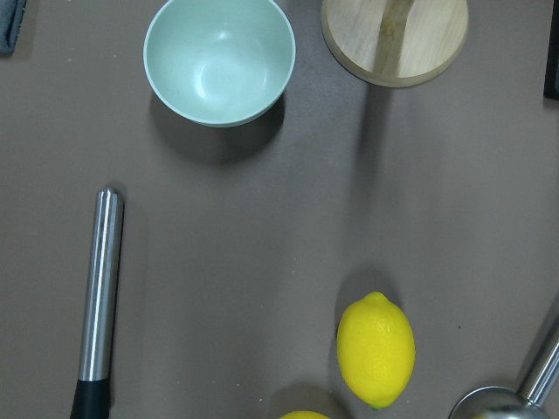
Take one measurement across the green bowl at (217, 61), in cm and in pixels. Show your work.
Physical size ~ 13.1 cm
Edge pixels: (143, 63), (293, 63)
Apparent size = 293 - 143 = 150 px
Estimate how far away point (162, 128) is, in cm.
40.3
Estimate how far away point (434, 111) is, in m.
0.404
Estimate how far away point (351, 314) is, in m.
0.335
